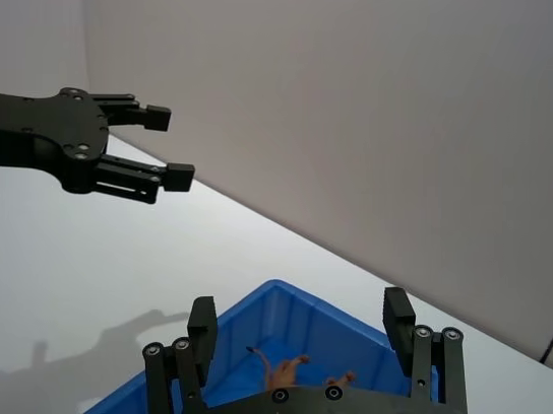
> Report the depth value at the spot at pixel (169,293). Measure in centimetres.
47.2 centimetres
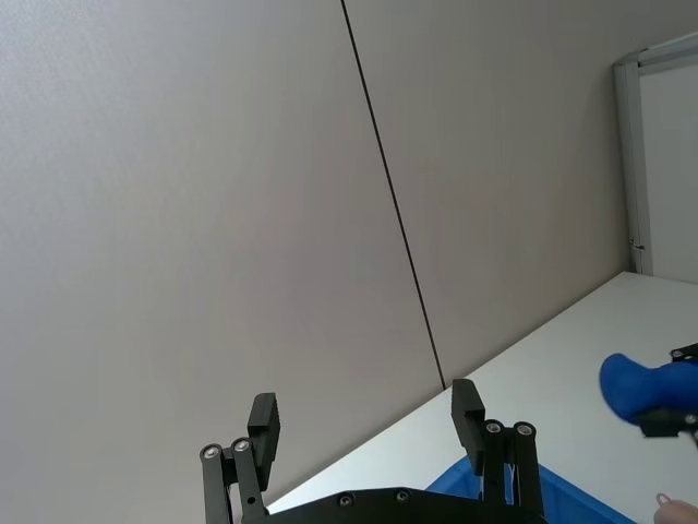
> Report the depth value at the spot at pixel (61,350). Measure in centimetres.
38.5 centimetres
